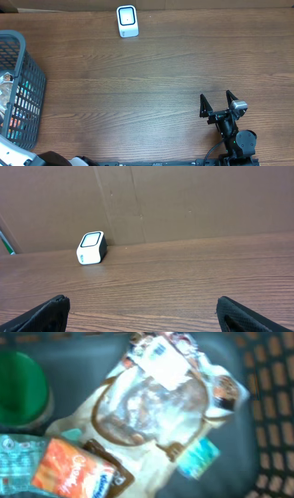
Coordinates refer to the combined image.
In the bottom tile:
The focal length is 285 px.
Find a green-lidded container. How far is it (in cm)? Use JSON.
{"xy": [9, 387], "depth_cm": 25.4}
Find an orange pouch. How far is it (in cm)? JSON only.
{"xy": [72, 478], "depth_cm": 27.8}
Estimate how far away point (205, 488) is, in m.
0.380
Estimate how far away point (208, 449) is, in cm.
35.0
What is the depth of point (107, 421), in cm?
33.4
